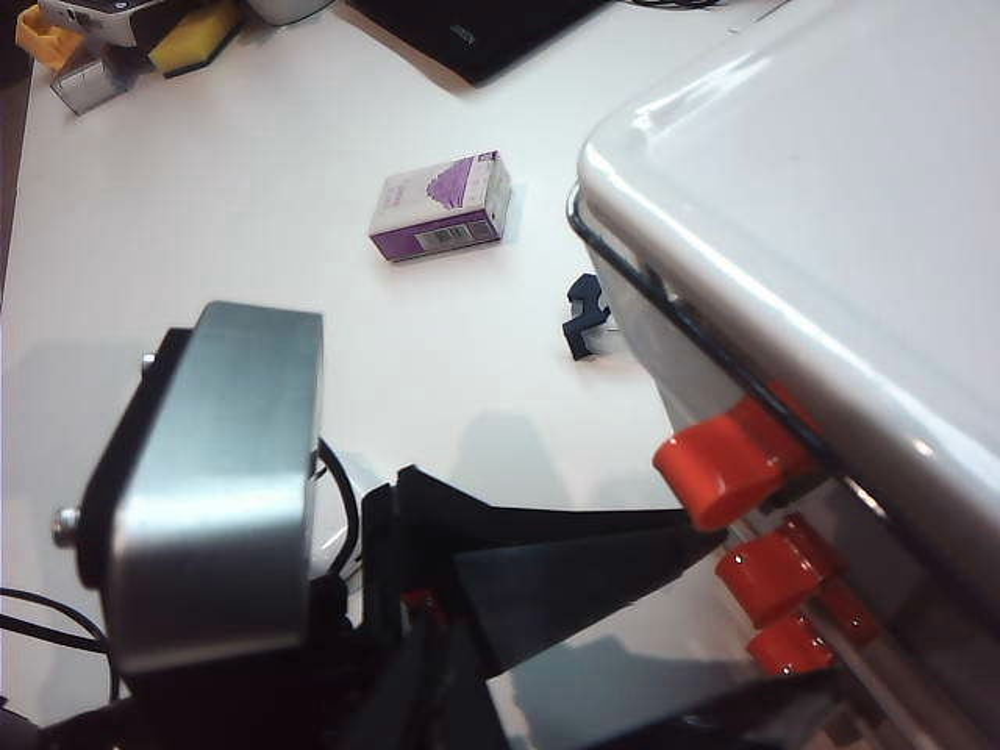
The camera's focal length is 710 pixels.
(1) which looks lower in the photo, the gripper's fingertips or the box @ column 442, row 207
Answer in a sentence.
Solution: In the photo, the gripper's fingertips appear lower than the box @ column 442, row 207.
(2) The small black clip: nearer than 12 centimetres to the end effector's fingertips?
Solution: No
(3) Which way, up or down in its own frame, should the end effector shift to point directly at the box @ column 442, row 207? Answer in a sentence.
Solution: Shift down.
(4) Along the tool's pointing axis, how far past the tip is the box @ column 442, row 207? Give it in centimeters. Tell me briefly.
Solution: 32.2 centimetres.
